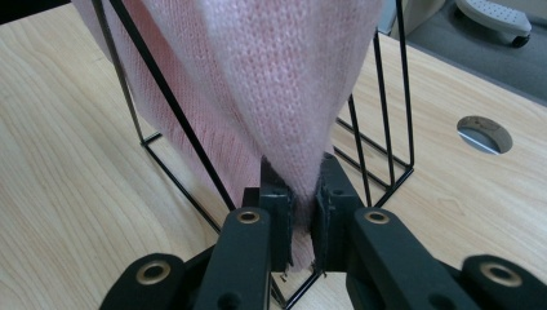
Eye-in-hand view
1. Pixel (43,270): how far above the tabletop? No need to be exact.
It's 0 cm up.
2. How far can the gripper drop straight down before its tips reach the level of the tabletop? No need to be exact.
The drop is 11 cm.
